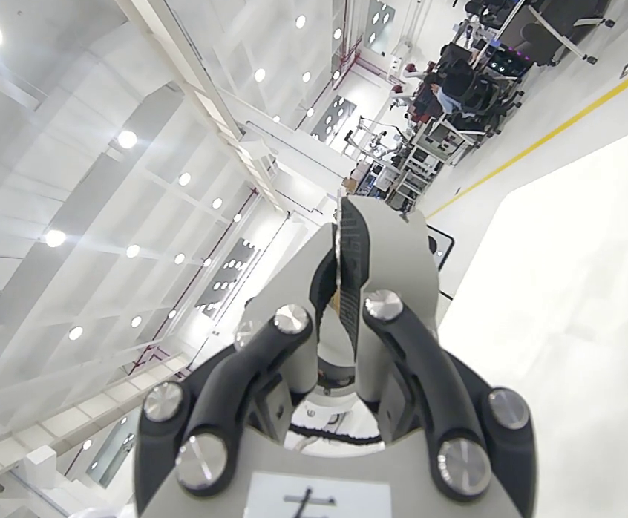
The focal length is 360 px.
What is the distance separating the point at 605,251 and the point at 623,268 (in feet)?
0.12

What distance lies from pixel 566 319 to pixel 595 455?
0.12 metres

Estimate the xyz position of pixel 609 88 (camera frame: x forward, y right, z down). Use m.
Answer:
(1.881, 1.751, -0.997)

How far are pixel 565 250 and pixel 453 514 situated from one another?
15.24 inches

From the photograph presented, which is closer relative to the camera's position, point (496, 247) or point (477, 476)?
point (477, 476)

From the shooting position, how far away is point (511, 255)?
471 millimetres

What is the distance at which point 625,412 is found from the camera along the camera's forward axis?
21.6 cm

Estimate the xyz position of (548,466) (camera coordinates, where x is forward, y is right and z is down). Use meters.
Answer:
(0.256, 0.168, 0.148)

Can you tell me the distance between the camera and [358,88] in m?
6.17

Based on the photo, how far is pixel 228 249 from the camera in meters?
6.60

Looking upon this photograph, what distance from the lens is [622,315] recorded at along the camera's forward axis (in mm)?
253

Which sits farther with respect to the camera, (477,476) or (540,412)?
(540,412)

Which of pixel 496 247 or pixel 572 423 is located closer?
pixel 572 423

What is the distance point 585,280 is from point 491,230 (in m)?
0.29

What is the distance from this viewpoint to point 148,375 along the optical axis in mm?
6355

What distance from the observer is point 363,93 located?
6156mm

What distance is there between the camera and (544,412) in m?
0.29

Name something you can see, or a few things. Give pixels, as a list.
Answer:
- thin key (337, 250)
